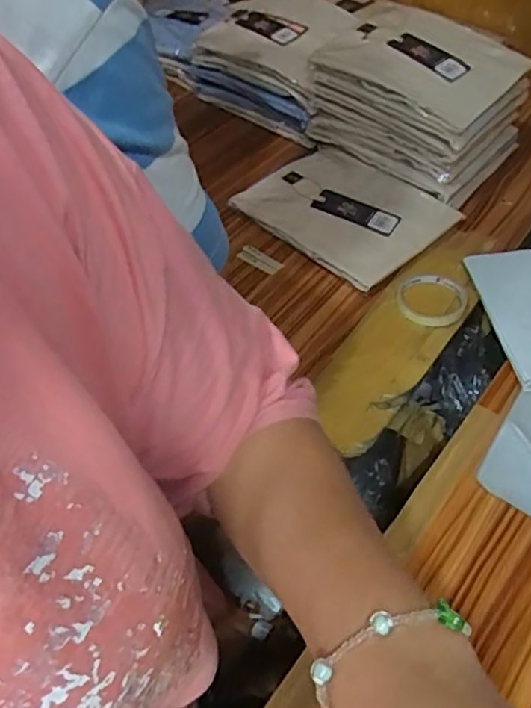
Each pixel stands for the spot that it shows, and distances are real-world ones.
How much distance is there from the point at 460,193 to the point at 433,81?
0.165 metres

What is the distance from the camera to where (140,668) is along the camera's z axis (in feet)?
0.740

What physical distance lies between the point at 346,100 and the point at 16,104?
742 mm

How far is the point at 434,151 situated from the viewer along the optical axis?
2.594ft

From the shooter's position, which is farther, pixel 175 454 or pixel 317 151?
pixel 317 151

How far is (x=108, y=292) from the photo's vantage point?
0.223 m

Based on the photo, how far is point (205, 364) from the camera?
281 millimetres

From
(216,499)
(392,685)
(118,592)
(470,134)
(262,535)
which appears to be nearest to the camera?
(392,685)

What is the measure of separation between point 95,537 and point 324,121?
0.821 metres

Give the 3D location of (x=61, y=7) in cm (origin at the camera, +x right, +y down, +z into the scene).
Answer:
(-9.9, -16.9, 28.7)

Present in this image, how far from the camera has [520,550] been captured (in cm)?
53.6

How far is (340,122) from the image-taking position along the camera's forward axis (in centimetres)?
87.8

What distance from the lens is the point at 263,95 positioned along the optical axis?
3.092 ft

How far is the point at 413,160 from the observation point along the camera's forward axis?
0.832 meters

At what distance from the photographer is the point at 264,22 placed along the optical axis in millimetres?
943

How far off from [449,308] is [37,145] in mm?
602

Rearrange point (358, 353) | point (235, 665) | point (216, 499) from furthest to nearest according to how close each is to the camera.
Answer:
point (235, 665)
point (358, 353)
point (216, 499)

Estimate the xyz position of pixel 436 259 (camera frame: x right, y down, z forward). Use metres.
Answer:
(0.228, -0.126, 0.768)

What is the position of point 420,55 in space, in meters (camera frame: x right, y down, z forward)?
(0.222, -0.427, 0.824)

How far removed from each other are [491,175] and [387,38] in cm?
26.7

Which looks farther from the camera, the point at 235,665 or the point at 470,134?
the point at 235,665

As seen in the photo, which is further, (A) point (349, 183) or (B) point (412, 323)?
(A) point (349, 183)
